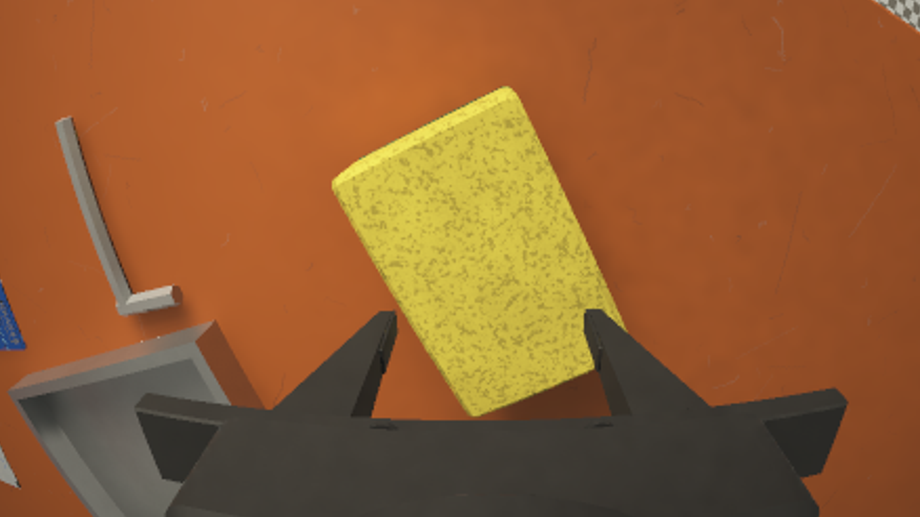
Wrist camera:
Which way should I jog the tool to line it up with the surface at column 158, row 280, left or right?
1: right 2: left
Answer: 2
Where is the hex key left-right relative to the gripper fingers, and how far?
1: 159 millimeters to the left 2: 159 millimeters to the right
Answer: 1
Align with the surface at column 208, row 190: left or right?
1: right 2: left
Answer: 2
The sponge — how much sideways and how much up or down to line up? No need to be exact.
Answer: 3 millimeters to the left and 11 millimeters up.
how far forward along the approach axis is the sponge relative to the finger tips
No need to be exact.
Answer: 22 millimeters.
